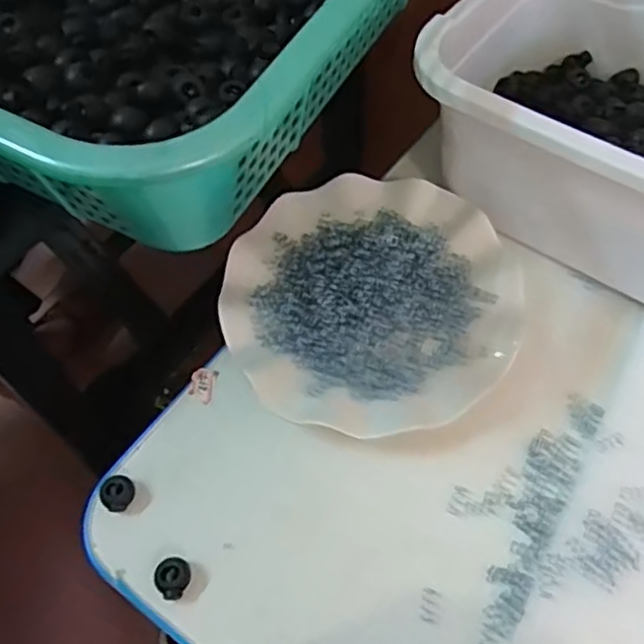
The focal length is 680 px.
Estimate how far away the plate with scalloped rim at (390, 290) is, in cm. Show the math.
Endpoints: (217, 306), (526, 307)
True size ≈ 19.4 cm
Size in pixels = √((526 - 217)² + (307 - 306)²) = 309 px
Distance = focal length · true size / size in pixels = 680 · 19.4 / 309 = 42.7 cm
